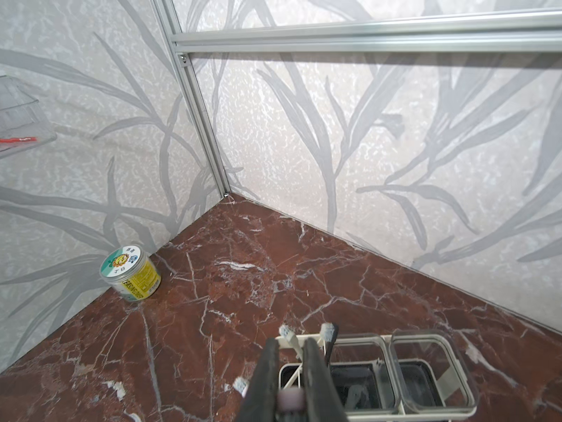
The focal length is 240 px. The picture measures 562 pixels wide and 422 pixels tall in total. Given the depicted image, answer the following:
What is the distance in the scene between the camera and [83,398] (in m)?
0.40

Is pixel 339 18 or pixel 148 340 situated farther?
pixel 148 340

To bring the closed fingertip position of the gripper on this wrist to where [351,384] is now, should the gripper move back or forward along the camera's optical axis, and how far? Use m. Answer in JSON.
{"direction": "forward", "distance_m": 0.253}

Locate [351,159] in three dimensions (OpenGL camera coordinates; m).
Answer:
(0.139, 0.095, -0.464)

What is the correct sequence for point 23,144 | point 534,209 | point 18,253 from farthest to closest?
point 18,253
point 23,144
point 534,209

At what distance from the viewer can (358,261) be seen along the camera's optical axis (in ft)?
1.70

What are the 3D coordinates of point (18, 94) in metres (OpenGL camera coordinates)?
(-0.406, 0.168, -0.380)

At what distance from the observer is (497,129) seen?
30.5 centimetres

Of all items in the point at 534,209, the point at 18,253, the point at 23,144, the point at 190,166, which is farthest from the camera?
the point at 190,166

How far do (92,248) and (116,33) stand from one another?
0.44 m

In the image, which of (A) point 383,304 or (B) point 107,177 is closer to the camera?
(A) point 383,304

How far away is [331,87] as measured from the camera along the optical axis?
0.41 m

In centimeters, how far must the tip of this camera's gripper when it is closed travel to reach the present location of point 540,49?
35.6

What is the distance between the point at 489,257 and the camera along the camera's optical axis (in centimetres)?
39.6

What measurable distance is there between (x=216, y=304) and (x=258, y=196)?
333mm

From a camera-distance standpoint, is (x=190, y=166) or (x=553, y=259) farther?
(x=190, y=166)

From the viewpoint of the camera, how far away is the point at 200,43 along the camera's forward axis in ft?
1.66

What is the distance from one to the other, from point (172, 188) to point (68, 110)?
0.26m

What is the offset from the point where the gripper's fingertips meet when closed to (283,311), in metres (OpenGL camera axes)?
(0.002, -0.131, -0.365)

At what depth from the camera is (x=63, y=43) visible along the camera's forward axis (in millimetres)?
440

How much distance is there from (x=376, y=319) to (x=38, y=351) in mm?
649

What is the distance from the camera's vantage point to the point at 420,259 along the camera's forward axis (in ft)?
1.58

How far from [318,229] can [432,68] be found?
383mm

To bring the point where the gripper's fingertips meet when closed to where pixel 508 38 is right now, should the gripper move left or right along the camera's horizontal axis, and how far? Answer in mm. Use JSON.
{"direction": "right", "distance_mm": 235}

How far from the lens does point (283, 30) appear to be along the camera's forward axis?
15.09 inches

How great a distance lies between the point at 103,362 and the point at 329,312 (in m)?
0.42

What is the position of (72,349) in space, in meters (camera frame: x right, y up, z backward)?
(-0.400, -0.248, -0.466)
